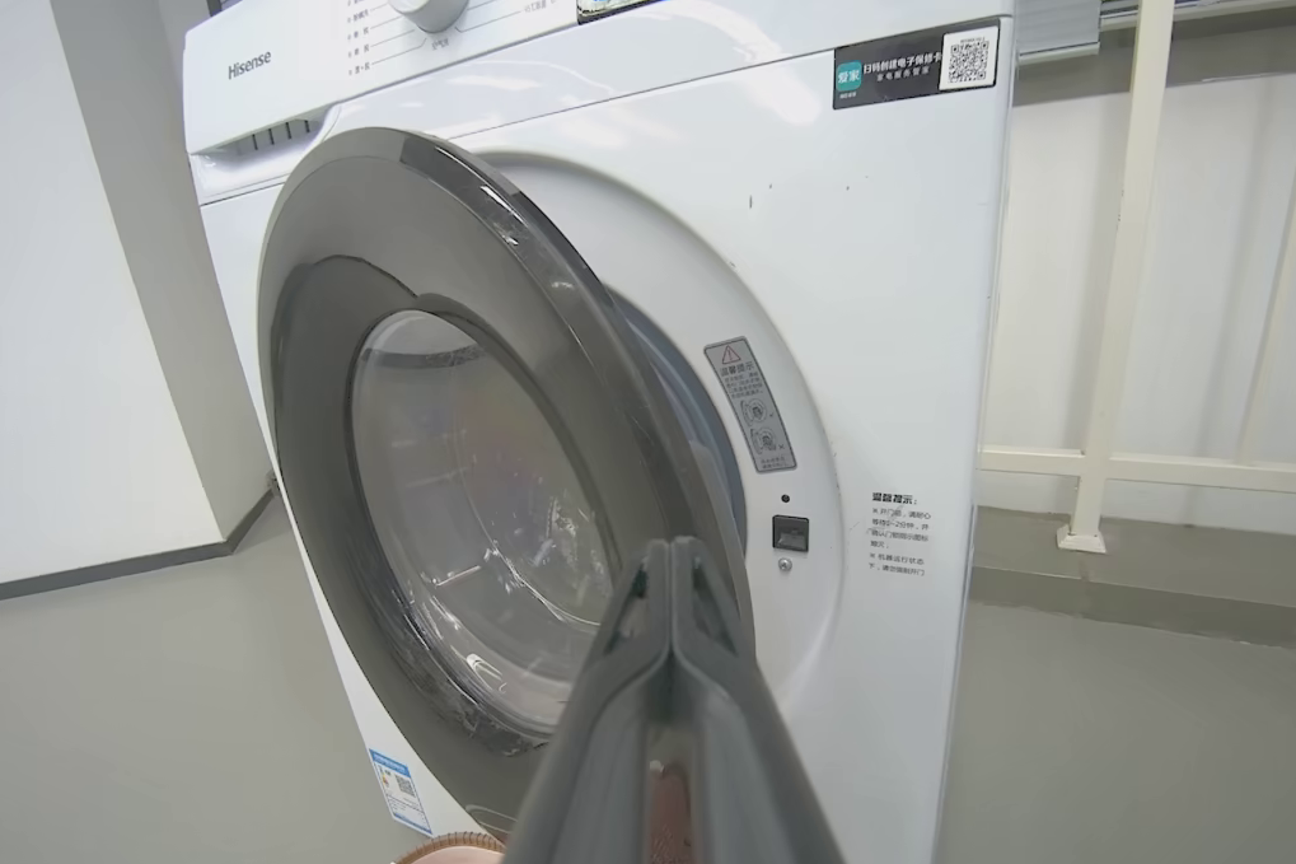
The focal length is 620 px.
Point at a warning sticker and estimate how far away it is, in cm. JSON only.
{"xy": [731, 359], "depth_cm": 35.1}
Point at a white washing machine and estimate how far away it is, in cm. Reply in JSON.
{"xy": [607, 229], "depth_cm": 35.8}
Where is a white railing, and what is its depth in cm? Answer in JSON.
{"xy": [1178, 471], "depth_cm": 92.7}
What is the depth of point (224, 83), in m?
0.457
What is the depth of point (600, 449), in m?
0.222
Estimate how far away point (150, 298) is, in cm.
135.5
